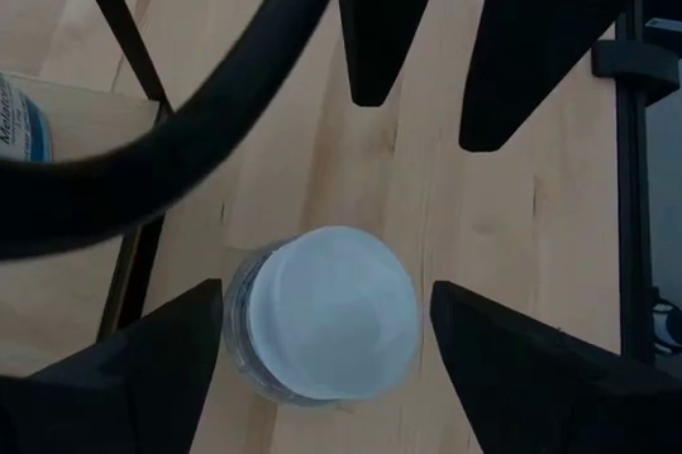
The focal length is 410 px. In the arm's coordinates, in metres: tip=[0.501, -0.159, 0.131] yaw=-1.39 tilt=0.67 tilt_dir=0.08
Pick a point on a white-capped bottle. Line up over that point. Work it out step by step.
White-capped bottle: at (324, 331)
Spot straight below the gripper: (330, 306)
Offset right in the image ≈ -0.001 m
Offset up in the image ≈ -0.007 m
Image right, in the arm's axes = (cos(yaw), sin(yaw)) = (cos(-1.39), sin(-1.39)) = (0.180, -0.984)
Image up, in the arm's axes = (-sin(yaw), cos(yaw)) = (0.984, 0.180)
Move = offset right × image right + offset up × image up = -0.001 × (0.180, -0.984) + (-0.007) × (0.984, 0.180) = (-0.007, 0.000) m
New position = tip + move = (0.501, -0.159) + (-0.007, 0.000) = (0.494, -0.159) m
Length of the move = √((-0.007)² + 0.000²) = 0.007 m
Already lined up (within 0.02 m)? 0.007 < 0.02, so yes
